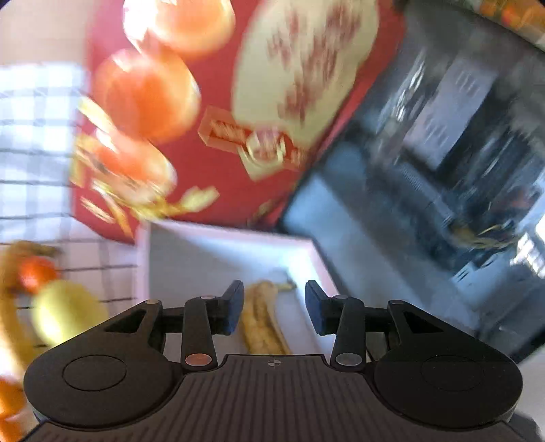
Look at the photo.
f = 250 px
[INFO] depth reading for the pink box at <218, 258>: 26.6 cm
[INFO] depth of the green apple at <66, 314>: 12.7 cm
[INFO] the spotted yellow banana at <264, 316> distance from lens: 23.7 cm
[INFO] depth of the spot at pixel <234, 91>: 18.0 cm
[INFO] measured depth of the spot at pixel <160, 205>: 22.3 cm
